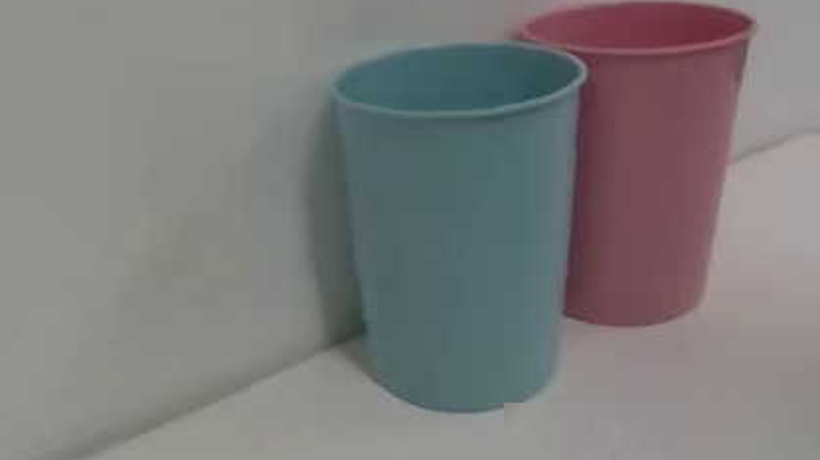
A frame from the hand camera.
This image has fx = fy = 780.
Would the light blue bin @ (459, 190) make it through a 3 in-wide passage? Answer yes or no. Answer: No.
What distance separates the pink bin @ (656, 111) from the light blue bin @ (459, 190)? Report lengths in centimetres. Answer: 17.1 cm.
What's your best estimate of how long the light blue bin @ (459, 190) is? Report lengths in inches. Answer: 10.4 in.
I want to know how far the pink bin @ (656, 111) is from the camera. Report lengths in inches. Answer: 20.9 in.
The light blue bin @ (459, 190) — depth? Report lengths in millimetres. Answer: 465 mm.
